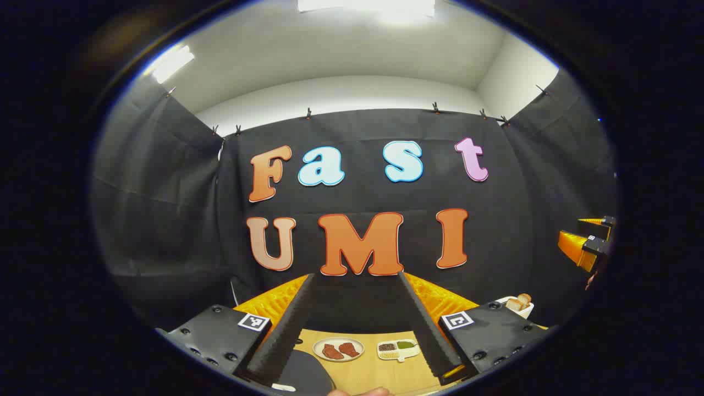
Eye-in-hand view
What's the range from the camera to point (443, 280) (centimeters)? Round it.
65 cm, roughly.

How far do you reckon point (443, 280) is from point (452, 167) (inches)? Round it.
Roughly 24 in in a straight line.

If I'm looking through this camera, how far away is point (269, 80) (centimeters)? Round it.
Approximately 132 cm.

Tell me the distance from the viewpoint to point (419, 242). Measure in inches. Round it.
I'd estimate 27 in.

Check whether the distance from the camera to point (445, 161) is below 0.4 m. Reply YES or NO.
NO

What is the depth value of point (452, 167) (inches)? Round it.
Approximately 30 in.

